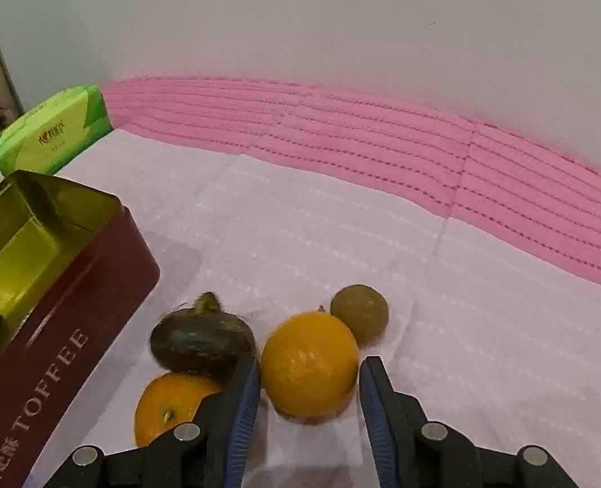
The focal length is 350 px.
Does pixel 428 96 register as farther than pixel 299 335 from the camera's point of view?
Yes

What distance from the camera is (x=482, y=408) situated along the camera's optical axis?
0.12 meters

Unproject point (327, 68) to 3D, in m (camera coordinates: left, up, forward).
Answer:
(-0.026, 0.183, 0.327)

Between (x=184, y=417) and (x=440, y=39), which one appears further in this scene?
(x=440, y=39)

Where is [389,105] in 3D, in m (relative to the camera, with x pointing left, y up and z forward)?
(-0.081, 0.129, 0.298)

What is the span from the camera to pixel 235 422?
8.3 cm

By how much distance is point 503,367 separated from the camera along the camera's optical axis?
130mm

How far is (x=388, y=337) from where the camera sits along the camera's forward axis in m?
0.15

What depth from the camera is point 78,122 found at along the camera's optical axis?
0.968 feet

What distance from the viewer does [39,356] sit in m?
0.11

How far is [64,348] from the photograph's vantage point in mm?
128

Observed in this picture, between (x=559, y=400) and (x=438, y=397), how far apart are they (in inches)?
2.44

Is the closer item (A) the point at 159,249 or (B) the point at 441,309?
(B) the point at 441,309

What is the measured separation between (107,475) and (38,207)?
0.863ft

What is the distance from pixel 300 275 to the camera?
0.18 m

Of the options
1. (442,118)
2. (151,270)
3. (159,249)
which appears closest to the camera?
(151,270)

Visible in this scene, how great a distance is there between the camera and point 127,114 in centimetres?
36.2

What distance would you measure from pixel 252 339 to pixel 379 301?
0.06 metres

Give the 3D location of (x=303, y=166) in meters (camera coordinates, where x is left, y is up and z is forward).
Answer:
(-0.002, 0.054, 0.242)

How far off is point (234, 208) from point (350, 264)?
85 mm

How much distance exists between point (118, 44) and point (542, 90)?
574 mm

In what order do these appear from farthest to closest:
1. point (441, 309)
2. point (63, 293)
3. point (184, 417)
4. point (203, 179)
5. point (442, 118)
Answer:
point (442, 118), point (203, 179), point (441, 309), point (63, 293), point (184, 417)

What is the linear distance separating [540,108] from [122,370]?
0.36 meters
